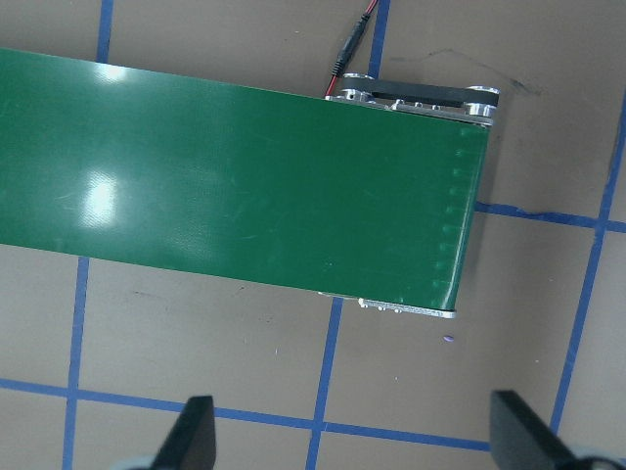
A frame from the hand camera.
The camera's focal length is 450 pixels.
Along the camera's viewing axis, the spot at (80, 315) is 43.2 cm out.
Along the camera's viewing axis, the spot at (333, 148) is 34.7 cm out.
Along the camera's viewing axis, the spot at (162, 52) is 39.8 cm out.
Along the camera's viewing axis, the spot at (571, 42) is 40.2 cm out.
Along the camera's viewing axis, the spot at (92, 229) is 35.3 cm out.
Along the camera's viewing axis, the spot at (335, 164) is 34.9 cm out.
